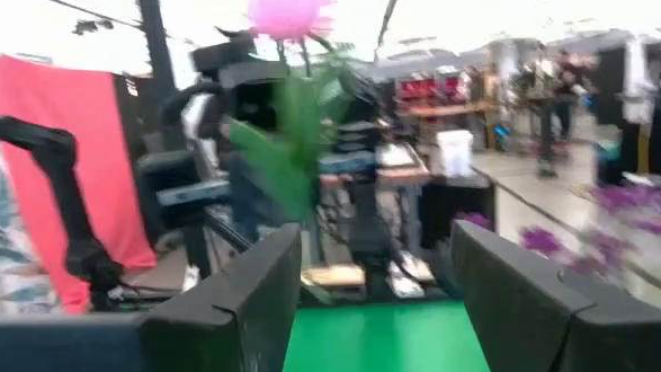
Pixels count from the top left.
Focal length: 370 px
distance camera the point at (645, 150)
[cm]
319.8
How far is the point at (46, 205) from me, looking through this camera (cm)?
239.1
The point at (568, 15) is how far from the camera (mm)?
4168
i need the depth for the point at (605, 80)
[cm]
394.5
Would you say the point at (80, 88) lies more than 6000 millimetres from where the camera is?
No
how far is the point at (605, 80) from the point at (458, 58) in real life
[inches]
64.6
